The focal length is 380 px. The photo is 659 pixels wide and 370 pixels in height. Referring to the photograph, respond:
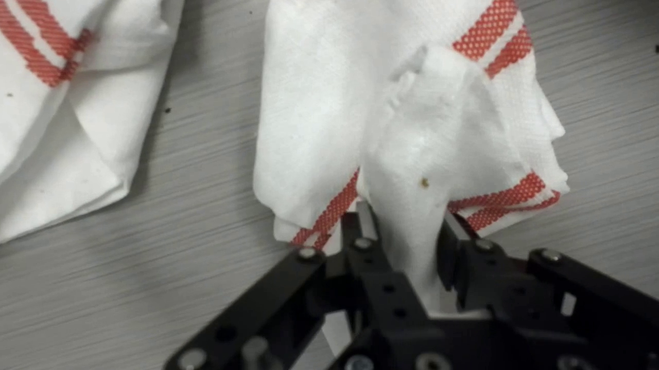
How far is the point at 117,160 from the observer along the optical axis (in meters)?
0.172

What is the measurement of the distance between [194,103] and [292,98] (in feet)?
0.178

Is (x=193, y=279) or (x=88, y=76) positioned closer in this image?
(x=88, y=76)

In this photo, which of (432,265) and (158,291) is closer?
(432,265)

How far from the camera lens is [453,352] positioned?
3.01 inches

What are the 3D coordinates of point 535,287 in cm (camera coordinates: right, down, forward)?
(5.6, 2.7, 10.2)

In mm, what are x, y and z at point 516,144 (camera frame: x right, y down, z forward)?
(73, -16, 148)

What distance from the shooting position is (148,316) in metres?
0.211

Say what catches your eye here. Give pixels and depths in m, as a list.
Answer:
- folded towel (77, 118): 0.166 m
- bunched kitchen towel (319, 113): 0.155 m
- crumpled towel (412, 118): 0.137 m

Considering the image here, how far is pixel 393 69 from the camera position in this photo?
0.142 metres

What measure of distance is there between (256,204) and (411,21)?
0.111 m

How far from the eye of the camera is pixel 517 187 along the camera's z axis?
15.3cm

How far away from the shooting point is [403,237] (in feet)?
0.472

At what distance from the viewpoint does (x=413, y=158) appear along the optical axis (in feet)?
0.449

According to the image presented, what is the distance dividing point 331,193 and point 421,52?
0.068 meters

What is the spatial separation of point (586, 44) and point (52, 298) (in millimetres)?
298

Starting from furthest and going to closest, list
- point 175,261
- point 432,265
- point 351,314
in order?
point 175,261
point 432,265
point 351,314

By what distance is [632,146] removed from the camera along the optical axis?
0.593ft
